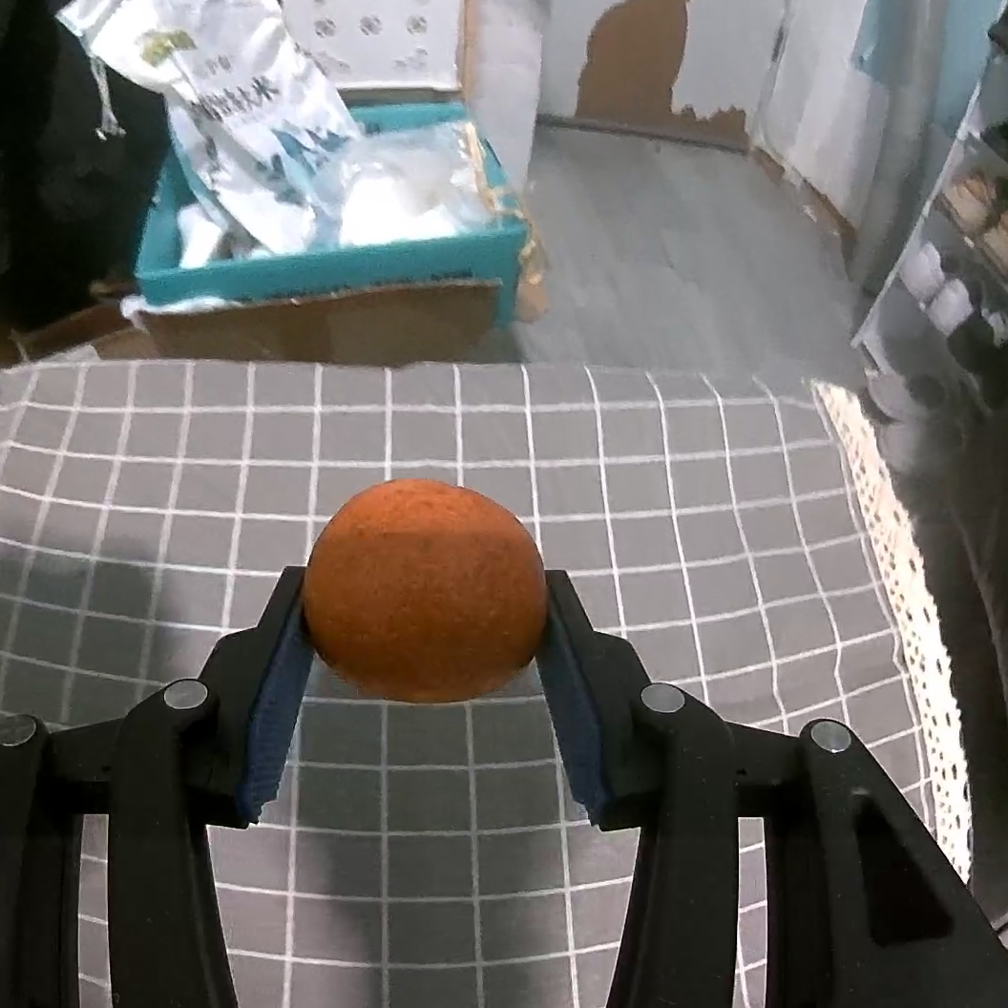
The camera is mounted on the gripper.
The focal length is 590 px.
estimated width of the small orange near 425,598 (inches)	1.7
